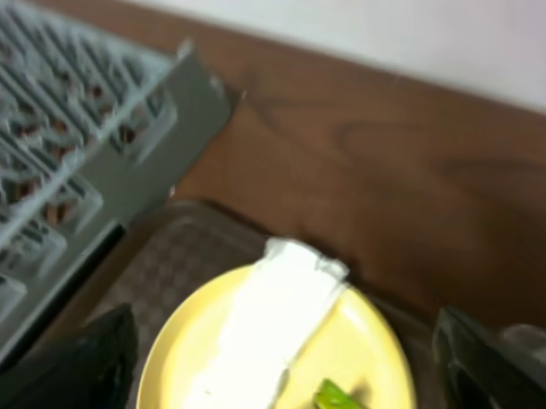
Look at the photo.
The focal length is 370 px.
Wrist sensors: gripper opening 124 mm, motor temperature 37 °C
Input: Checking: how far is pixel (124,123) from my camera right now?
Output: 278 mm
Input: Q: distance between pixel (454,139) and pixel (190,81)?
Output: 256 mm
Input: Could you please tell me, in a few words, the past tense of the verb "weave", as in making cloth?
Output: Wove
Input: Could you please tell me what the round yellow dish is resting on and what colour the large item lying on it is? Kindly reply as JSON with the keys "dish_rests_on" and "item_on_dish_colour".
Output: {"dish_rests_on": "dark tray", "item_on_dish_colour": "white"}
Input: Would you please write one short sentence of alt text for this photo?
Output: A yellow dish holding a white item and something green sits on a dark tray, beside a grey slotted basket on a brown wooden surface.
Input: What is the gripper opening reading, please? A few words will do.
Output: 124 mm
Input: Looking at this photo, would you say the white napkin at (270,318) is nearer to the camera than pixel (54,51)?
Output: Yes
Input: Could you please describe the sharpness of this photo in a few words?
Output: Soft and somewhat blurry
